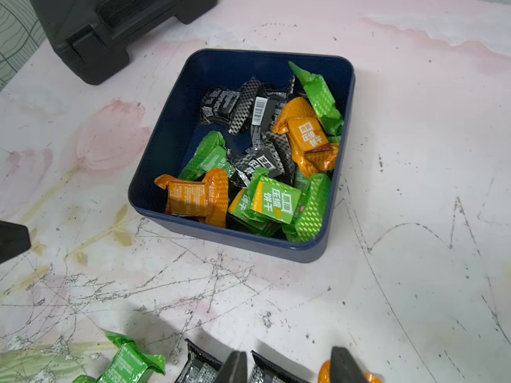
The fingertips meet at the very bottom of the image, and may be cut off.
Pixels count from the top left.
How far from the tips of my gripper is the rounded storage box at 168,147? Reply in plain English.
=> That's about 255 millimeters.
